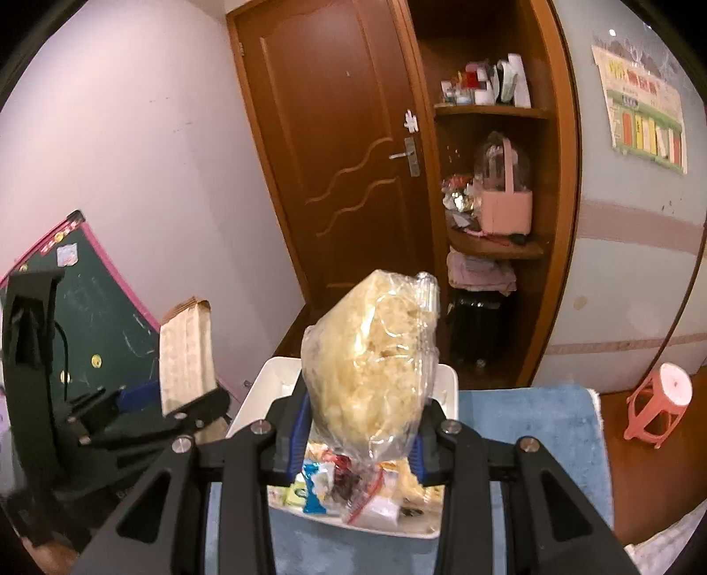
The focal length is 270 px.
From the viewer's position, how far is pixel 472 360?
3.983ft

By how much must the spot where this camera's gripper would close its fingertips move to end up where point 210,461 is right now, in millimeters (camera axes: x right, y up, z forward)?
(-45, -12, -65)

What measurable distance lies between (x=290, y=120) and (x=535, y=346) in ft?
4.90

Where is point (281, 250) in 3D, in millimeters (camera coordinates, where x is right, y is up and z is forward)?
(-432, 323, 1547)

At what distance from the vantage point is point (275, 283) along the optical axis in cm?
150.2

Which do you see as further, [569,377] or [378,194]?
[378,194]

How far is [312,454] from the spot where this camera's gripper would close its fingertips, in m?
0.29

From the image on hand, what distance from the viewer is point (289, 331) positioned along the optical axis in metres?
1.64

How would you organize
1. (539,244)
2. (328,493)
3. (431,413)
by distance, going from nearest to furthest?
(431,413) → (328,493) → (539,244)

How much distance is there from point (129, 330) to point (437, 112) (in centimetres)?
102.1

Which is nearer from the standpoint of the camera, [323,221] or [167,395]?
[167,395]

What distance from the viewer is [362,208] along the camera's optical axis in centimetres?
135.1

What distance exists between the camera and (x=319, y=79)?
95.9 centimetres

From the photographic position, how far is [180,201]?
32.86 inches

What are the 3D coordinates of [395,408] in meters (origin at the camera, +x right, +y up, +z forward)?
(0.014, -0.035, 0.087)

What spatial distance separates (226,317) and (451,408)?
3.544ft

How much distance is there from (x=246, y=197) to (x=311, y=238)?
0.46 metres

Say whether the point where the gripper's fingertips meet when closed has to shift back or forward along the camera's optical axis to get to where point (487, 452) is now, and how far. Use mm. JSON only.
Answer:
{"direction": "back", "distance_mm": 62}

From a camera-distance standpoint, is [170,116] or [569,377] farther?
[569,377]

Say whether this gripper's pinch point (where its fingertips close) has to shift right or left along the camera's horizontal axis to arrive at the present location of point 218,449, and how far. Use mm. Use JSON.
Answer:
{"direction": "left", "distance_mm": 44}

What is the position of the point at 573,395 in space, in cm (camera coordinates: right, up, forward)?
(38.6, -15.9, 34.0)

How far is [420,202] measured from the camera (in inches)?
49.21

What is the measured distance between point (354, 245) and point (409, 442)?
4.815 ft

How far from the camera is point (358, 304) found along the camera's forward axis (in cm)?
10.3

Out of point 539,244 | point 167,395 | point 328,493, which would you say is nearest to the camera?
point 167,395

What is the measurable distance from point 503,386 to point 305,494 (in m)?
1.10

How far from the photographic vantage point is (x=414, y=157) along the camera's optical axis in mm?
1107
